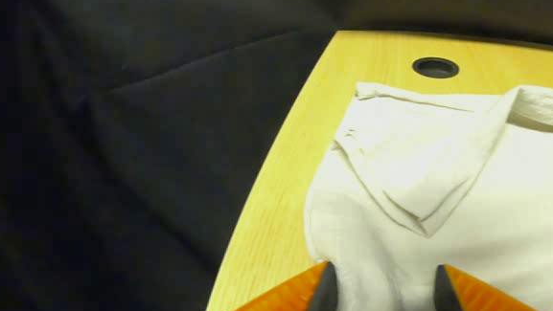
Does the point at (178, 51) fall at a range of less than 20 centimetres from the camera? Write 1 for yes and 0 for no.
0
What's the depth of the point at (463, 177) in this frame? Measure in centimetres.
approximately 16.5 centimetres
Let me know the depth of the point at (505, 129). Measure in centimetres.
approximately 18.7 centimetres
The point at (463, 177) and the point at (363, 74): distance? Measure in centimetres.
approximately 19.7 centimetres
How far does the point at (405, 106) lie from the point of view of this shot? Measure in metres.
approximately 0.234 metres
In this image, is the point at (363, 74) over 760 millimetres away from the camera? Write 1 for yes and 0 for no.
0
